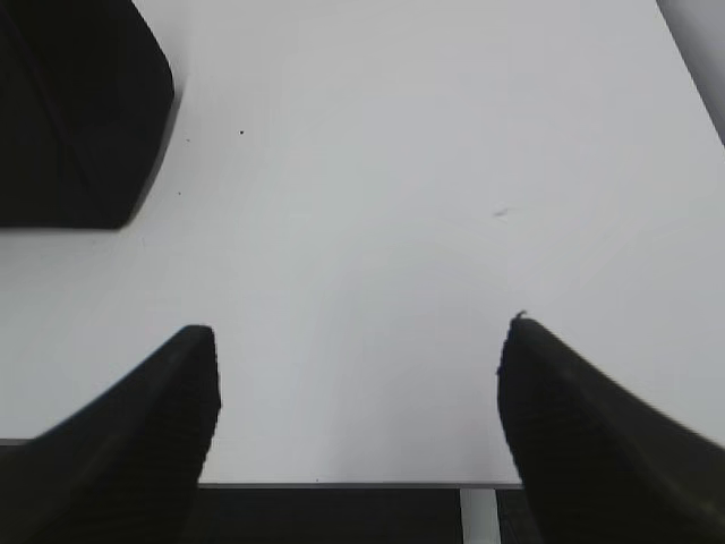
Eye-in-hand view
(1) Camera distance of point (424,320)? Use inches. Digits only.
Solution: 14.7
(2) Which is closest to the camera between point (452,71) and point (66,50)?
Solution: point (66,50)
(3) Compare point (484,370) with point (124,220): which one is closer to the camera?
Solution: point (484,370)
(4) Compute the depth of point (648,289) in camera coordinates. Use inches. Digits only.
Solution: 15.0
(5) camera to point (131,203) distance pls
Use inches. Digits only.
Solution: 16.5
